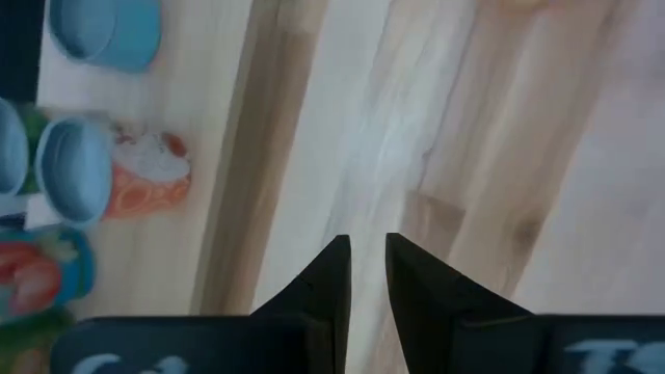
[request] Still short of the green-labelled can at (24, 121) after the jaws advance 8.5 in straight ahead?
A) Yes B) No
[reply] B) No
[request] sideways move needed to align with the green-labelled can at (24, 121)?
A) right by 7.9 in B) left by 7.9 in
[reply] B) left by 7.9 in
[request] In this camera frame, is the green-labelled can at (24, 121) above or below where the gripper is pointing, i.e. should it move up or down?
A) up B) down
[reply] A) up
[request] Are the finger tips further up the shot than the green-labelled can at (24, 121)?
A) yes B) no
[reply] B) no
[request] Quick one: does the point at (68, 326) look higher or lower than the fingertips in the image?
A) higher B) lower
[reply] B) lower
